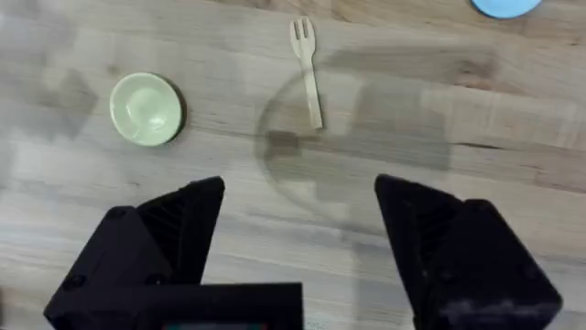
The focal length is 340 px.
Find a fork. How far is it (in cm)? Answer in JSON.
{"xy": [302, 27], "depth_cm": 34.3}
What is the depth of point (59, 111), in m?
0.383
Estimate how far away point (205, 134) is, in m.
0.378
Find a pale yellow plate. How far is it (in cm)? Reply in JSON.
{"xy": [145, 104], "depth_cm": 37.0}
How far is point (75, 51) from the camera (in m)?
0.367
